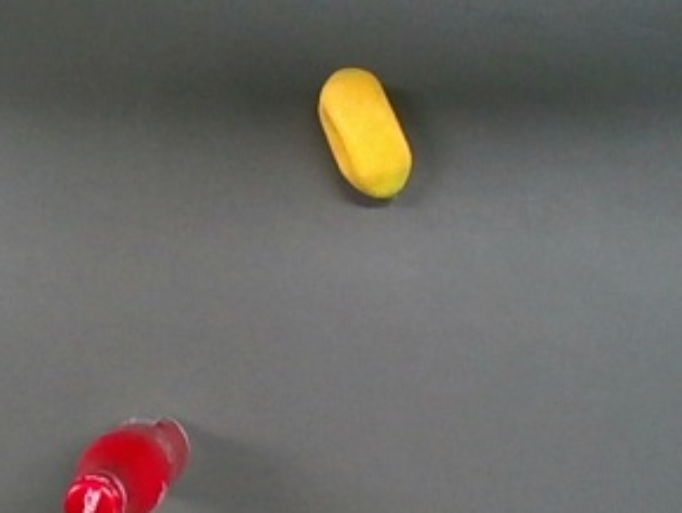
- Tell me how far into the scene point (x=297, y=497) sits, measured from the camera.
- 619 millimeters
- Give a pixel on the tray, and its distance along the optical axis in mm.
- The camera can't see the tray from here.
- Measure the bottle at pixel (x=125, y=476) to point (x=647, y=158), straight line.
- 391 millimeters
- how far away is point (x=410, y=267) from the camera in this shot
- 628 millimeters
